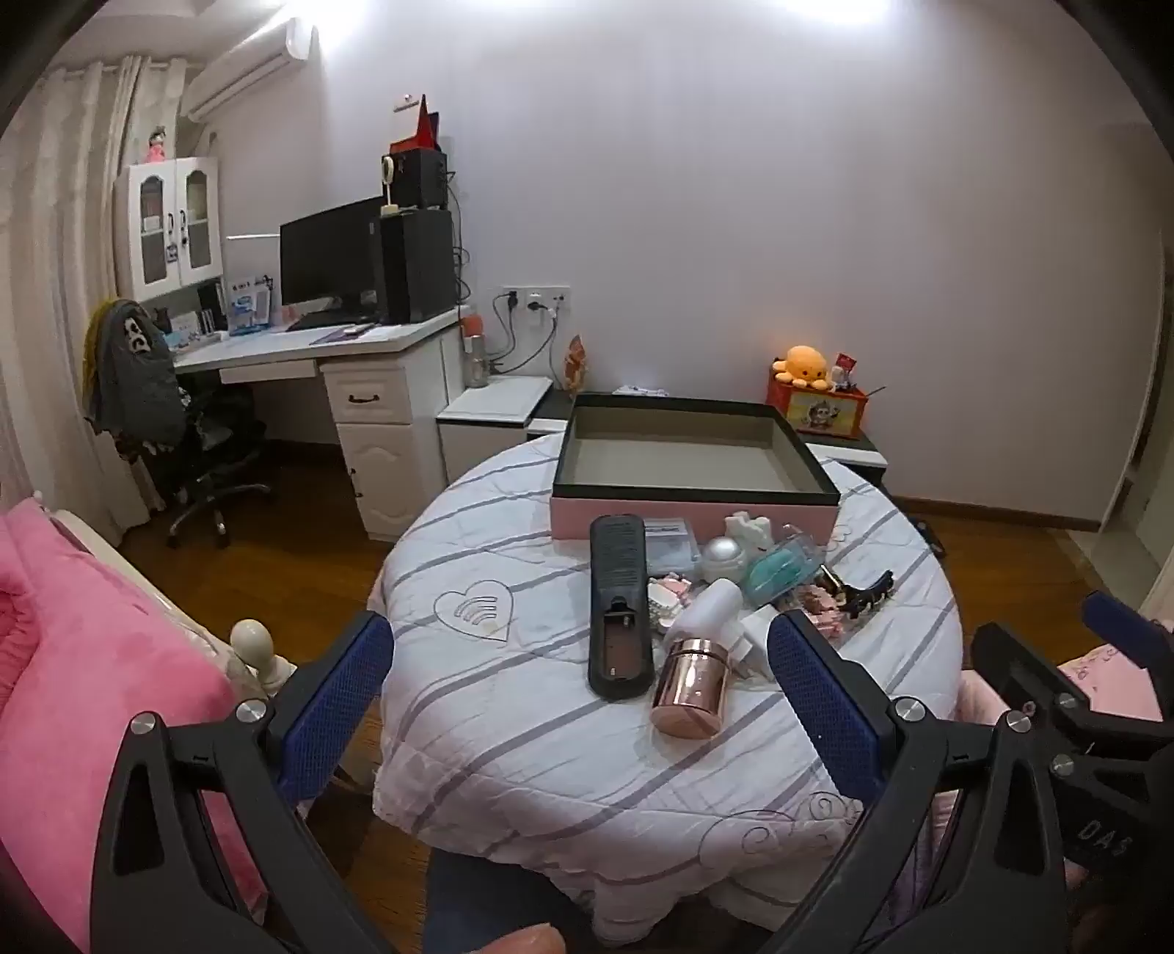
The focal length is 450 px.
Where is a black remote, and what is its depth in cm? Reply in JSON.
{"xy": [621, 671], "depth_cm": 28.4}
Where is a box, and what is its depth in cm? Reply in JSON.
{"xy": [698, 461], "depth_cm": 55.7}
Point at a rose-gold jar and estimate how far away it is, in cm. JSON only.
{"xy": [690, 693], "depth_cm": 24.3}
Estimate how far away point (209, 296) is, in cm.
165.5
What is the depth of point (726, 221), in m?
1.29
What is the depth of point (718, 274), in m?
1.39
